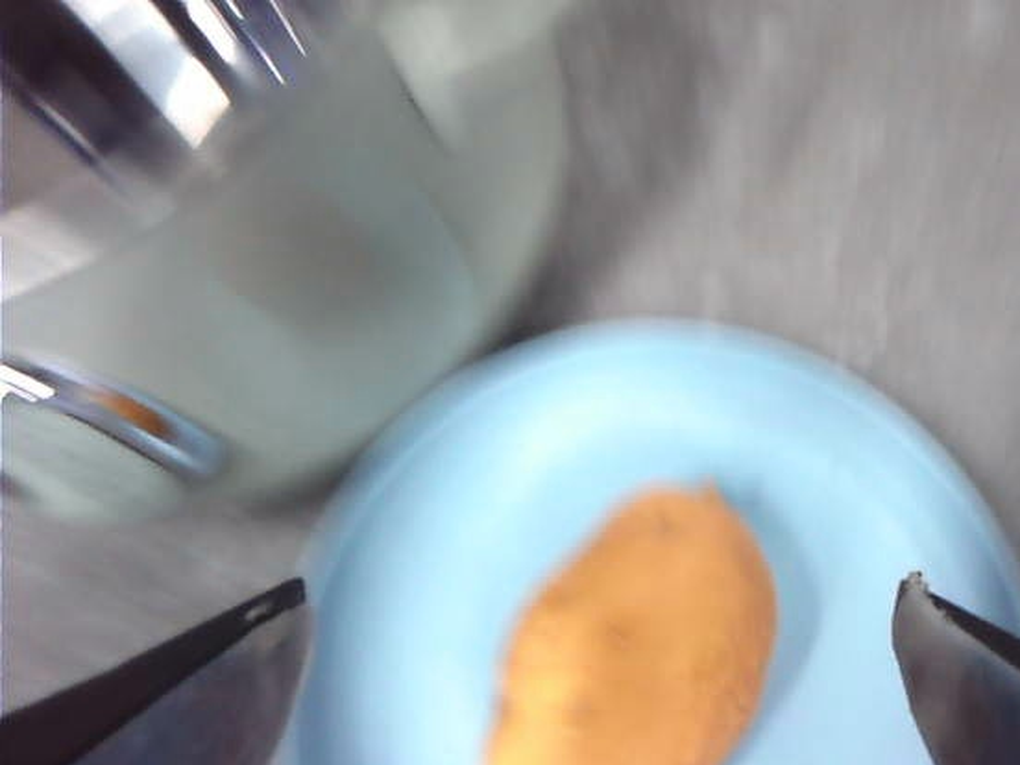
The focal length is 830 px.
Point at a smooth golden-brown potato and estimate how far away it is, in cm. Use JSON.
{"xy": [642, 647], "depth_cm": 18.8}
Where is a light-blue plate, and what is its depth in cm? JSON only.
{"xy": [507, 466], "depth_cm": 26.3}
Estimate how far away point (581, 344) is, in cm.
25.7
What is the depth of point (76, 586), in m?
0.28
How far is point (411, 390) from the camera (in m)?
0.25
